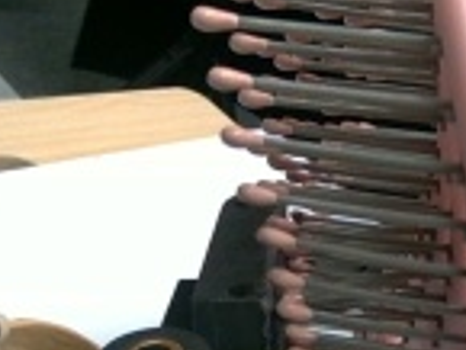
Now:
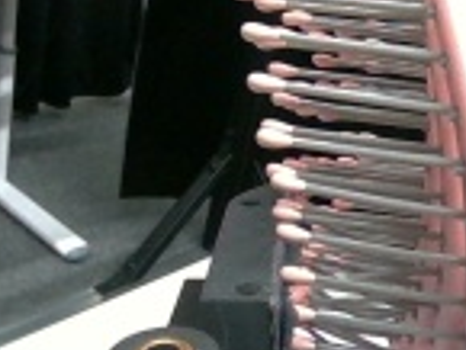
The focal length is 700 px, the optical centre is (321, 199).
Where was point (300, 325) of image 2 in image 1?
moved
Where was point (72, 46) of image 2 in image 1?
out of view
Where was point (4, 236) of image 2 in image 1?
out of view
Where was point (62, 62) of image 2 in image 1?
out of view
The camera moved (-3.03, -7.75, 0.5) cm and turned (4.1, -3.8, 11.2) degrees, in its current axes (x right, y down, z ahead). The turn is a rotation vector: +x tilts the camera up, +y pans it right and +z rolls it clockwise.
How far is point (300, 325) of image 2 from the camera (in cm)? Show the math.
Match in image 1: it moved, so can't triangulate
Depth by eye ≈ 9.1 cm
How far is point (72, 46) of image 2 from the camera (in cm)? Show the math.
Match in image 1: out of view, so can't triangulate
Depth by eye ≈ 217.0 cm
